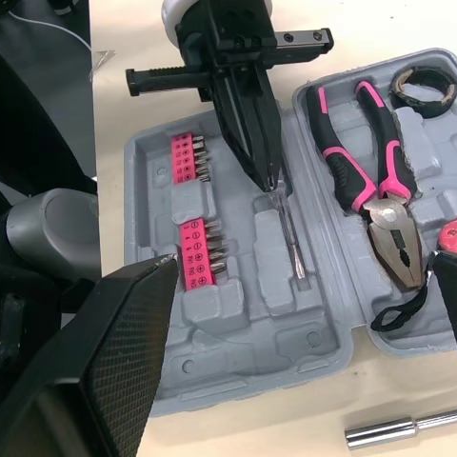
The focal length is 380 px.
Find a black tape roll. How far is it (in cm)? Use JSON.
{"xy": [422, 88], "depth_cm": 26.4}
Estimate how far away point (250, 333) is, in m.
0.208
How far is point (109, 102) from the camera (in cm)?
32.9
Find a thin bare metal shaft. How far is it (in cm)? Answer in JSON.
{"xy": [288, 233], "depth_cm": 22.2}
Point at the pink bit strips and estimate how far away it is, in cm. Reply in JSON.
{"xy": [199, 251], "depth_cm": 22.3}
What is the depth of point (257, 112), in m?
0.212
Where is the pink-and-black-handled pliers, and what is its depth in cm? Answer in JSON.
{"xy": [345, 178], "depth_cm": 22.2}
